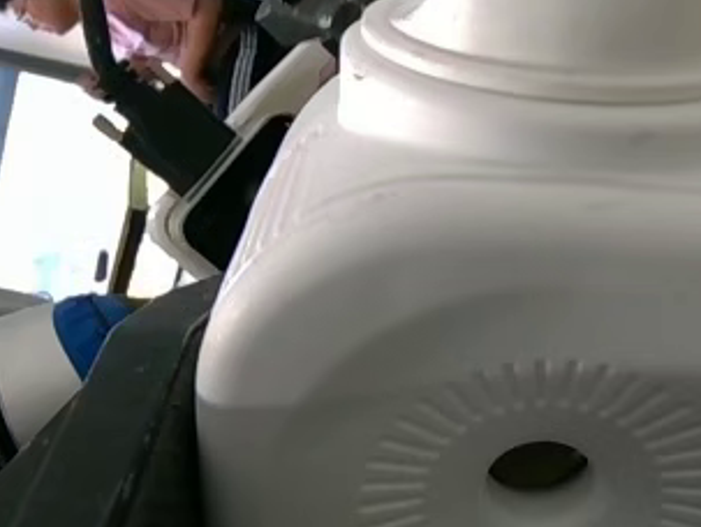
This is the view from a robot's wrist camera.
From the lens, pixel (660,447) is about 69mm away.
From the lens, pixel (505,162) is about 65mm away.
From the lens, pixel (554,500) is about 76mm away.
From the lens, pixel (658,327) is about 63mm away.
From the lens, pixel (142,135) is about 232mm away.
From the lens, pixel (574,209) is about 61mm away.
